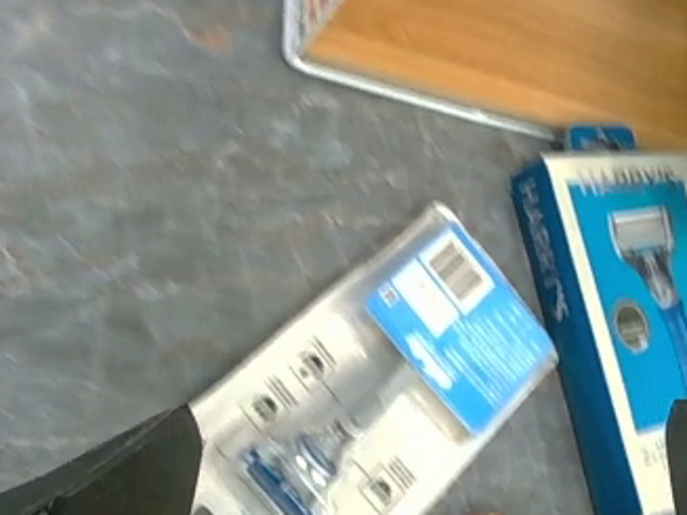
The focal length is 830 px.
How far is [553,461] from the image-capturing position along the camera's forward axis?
1.319 feet

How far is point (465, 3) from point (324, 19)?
106 millimetres

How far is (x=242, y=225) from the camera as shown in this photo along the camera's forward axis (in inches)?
14.76

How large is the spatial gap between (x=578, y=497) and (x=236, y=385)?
0.184 meters

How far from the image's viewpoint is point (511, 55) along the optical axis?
0.460m

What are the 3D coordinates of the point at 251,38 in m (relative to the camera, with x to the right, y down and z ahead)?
(-0.043, -0.103, 0.408)

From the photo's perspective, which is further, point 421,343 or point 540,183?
point 540,183

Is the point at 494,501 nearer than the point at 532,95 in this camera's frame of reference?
Yes

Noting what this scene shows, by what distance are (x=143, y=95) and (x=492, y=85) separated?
0.183m

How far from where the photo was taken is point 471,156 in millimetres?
442

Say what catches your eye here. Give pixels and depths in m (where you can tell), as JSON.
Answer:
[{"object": "blue box", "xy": [637, 316], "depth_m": 0.414}, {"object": "clear blister pack", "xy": [364, 404]}]

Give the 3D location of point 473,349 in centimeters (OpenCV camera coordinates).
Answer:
(6.1, 4.3, 37.9)

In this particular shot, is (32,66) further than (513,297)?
No

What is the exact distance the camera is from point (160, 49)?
1.268ft

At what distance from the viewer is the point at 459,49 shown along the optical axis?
1.458 ft

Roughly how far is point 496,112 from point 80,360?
0.817 ft

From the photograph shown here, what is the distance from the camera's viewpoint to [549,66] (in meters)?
0.471

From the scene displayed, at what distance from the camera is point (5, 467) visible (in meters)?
0.306
